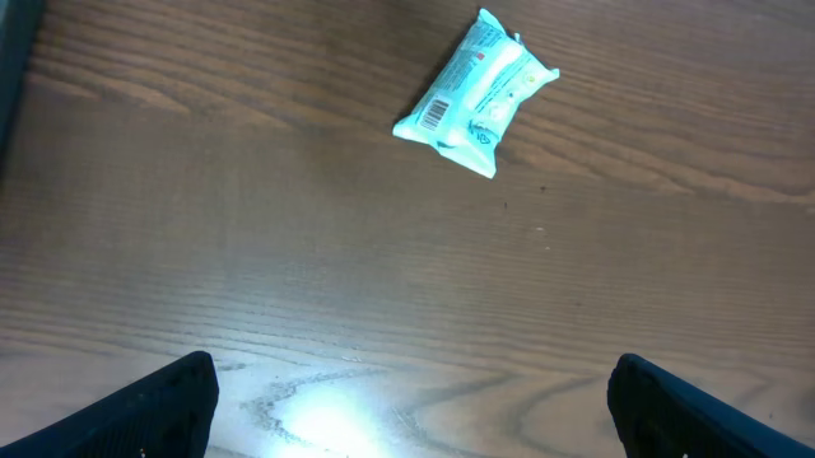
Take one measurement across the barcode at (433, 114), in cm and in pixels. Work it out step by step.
True span ~ 2.2 cm
Edges: (427, 127), (442, 100)
Apparent span = sqrt((442 - 427)**2 + (127 - 100)**2) = 31 px
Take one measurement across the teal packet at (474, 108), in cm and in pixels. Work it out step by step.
True span ~ 10.6 cm
Edges: (441, 154), (523, 44)
Apparent span = sqrt((523 - 441)**2 + (154 - 44)**2) = 137 px
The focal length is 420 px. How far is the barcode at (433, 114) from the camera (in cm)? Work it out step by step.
Distance = focal length * true span / apparent span = 420 * 2.2 / 31 = 29.8 cm
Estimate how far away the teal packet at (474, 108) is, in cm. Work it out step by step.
Distance = focal length * true span / apparent span = 420 * 10.6 / 137 = 32.5 cm
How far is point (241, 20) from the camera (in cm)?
31.1
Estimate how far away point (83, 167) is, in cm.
28.9
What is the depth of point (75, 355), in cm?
28.7
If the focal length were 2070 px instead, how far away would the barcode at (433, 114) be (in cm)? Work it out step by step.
Distance = focal length * true span / apparent span = 2070 * 2.2 / 31 = 146.9 cm
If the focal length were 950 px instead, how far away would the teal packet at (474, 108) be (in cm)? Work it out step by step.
Distance = focal length * true span / apparent span = 950 * 10.6 / 137 = 73.5 cm
